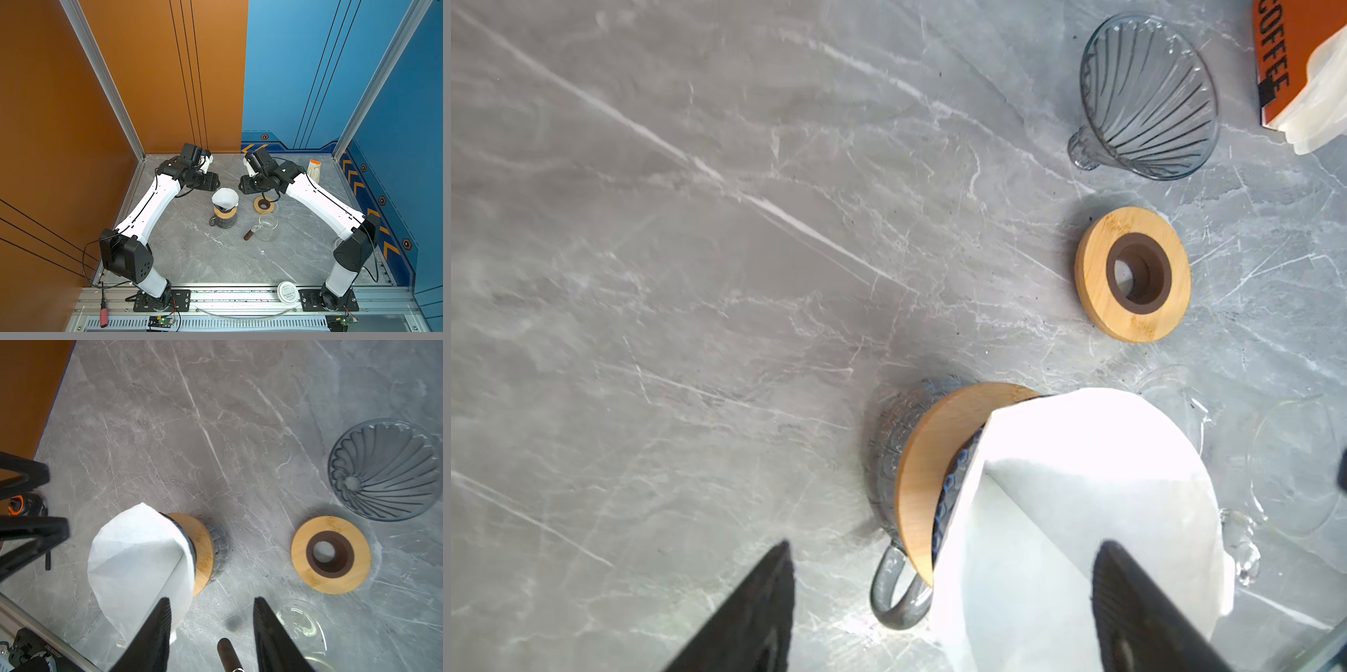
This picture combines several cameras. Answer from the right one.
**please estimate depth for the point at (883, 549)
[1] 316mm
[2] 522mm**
1

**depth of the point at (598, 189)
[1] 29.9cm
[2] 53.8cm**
1

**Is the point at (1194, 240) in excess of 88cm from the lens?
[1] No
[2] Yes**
1

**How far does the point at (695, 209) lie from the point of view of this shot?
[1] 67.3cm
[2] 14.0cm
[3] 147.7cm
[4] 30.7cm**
4

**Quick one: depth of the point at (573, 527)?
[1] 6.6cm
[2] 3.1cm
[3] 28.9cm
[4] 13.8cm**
3

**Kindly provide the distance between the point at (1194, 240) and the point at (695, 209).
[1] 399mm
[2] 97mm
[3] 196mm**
1

